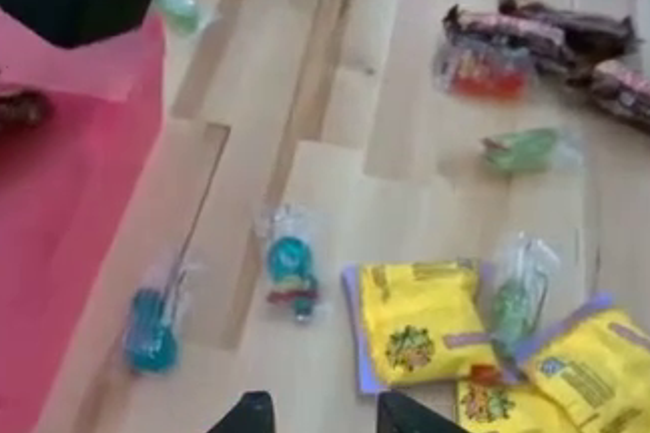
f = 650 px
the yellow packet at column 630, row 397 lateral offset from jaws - right 160mm
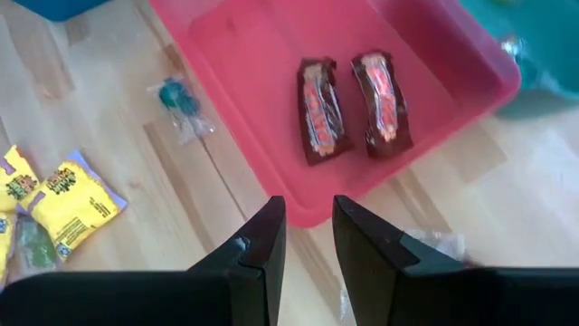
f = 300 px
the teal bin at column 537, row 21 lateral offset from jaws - right 208mm
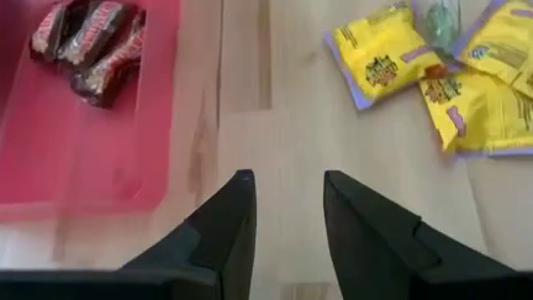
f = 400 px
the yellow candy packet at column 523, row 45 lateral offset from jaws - right 176mm
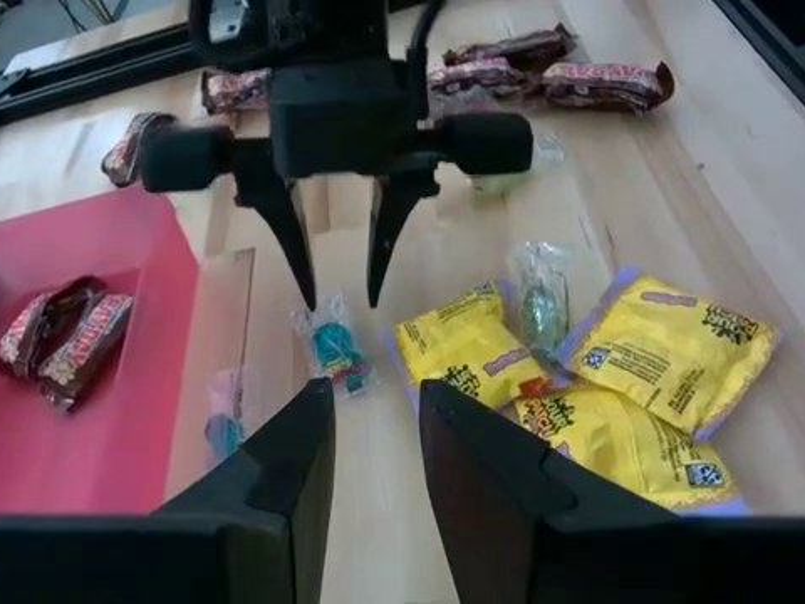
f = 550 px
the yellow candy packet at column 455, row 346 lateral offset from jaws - right 56mm
